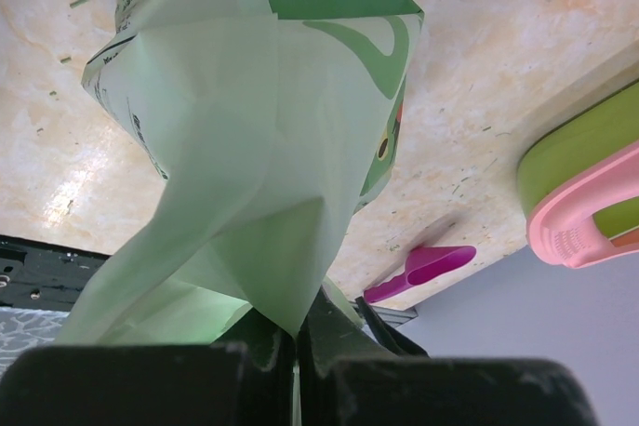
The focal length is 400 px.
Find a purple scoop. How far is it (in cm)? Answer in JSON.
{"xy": [432, 260], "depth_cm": 58.1}
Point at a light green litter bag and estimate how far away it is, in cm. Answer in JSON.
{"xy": [251, 86], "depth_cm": 8.2}
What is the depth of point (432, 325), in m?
0.939
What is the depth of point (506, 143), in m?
0.454
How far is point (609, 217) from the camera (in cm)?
57.8
